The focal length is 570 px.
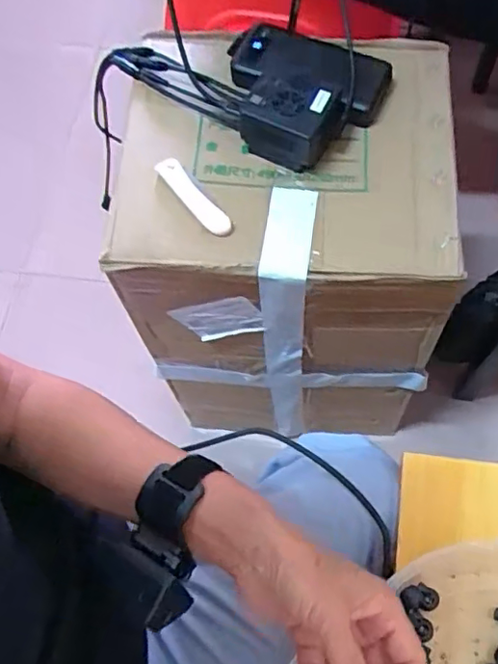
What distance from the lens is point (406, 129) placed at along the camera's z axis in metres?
0.591

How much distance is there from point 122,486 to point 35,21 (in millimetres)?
1658

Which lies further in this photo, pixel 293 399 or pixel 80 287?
pixel 80 287

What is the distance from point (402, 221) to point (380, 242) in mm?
32

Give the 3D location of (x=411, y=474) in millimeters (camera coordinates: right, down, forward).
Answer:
(124, 108, 417)

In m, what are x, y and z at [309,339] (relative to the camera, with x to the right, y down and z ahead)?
(0.069, 0.010, 0.645)

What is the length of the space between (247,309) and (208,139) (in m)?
0.168

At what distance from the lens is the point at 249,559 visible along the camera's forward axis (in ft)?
1.016

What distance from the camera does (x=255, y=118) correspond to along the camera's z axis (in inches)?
21.72

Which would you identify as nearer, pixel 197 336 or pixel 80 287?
pixel 197 336

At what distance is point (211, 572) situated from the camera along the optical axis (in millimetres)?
416

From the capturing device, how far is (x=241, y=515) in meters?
0.317

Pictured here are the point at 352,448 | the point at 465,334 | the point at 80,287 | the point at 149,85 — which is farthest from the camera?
the point at 80,287

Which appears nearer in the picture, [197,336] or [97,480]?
[97,480]

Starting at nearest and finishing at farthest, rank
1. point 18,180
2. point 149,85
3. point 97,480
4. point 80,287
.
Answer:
point 97,480, point 149,85, point 80,287, point 18,180

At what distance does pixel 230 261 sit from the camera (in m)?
0.528

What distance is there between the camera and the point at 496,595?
1.226 ft

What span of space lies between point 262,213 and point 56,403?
0.276m

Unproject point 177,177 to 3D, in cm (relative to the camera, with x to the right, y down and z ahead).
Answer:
(-6.4, -14.1, 56.6)

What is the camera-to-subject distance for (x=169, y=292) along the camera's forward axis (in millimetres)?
583

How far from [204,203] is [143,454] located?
0.900 ft

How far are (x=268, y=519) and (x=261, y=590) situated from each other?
0.042 m

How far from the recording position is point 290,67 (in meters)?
0.592
